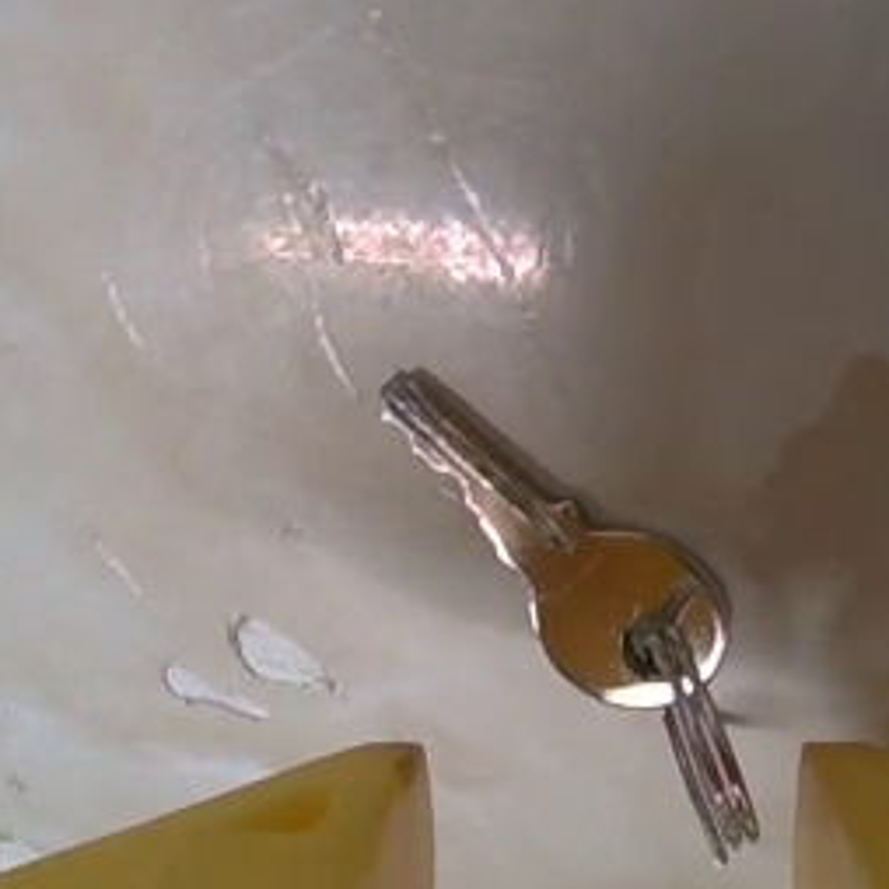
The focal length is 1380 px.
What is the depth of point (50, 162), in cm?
9.9
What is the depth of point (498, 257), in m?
0.09
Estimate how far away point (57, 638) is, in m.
0.12
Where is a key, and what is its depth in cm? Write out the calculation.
Position in the image: (624, 610)
Opposite edges: (425, 372), (727, 731)
Apparent span = sqrt((727 - 425)**2 + (731 - 372)**2) = 469 px
True span ~ 3.5 cm
Depth = focal length * true span / apparent span = 1380 * 3.5 / 469 = 10.3 cm
